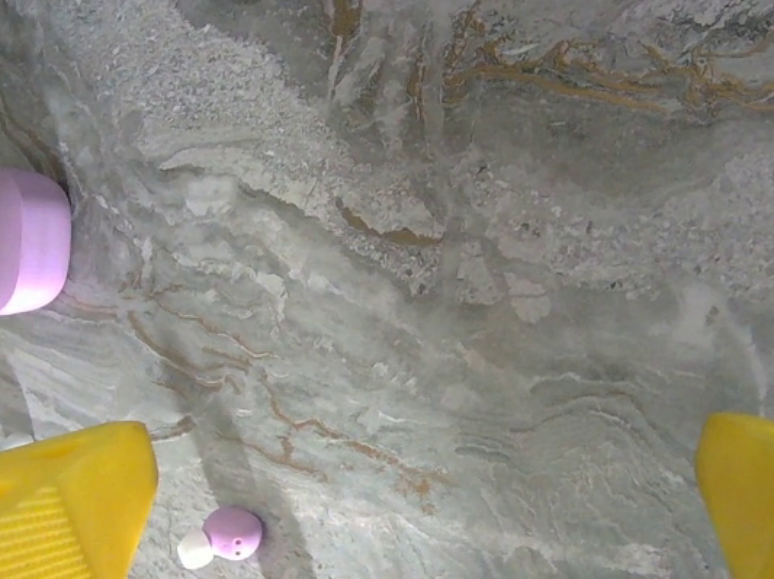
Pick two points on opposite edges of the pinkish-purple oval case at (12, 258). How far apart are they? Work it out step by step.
Actual span: about 5.7 cm
Endpoints: (12, 170), (12, 314)
Span in the image = 314 - 170 = 144 px
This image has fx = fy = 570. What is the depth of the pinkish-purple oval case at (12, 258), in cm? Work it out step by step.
Distance from the camera = focal length * actual span / span in the image = 570 * 5.7 / 144 = 22.6 cm
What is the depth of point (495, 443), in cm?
17.4
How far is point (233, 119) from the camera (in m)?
0.21
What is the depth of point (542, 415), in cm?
17.0
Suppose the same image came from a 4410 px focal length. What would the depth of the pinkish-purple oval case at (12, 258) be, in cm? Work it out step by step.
Distance from the camera = focal length * actual span / span in the image = 4410 * 5.7 / 144 = 174.6 cm
